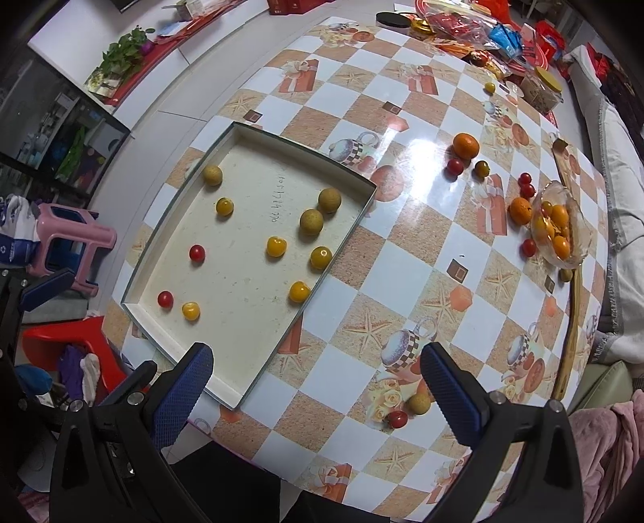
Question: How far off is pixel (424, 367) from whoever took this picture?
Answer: 103 millimetres

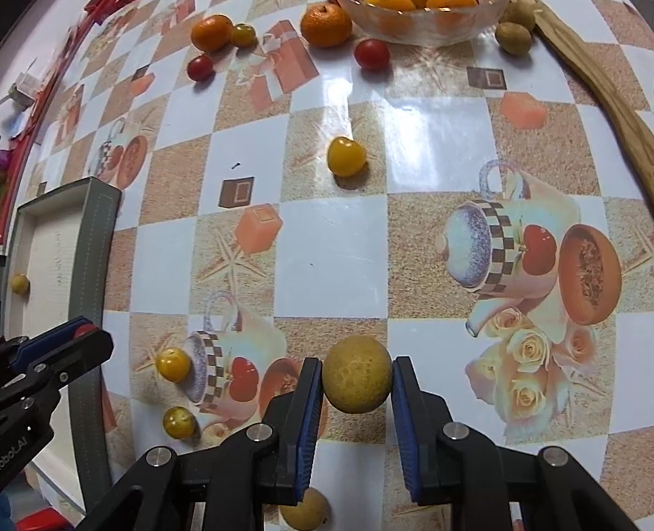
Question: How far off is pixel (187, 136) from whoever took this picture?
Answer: 236 millimetres

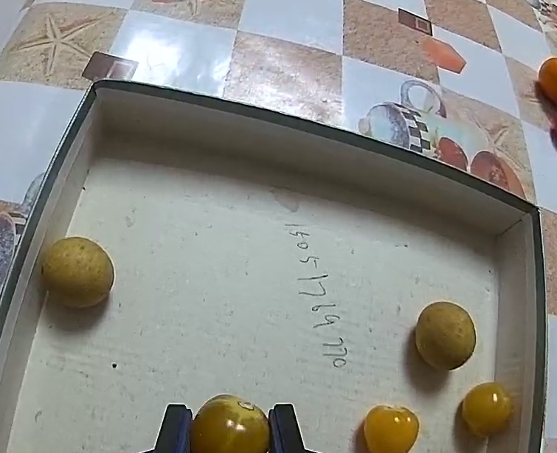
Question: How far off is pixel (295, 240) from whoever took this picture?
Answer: 193 millimetres

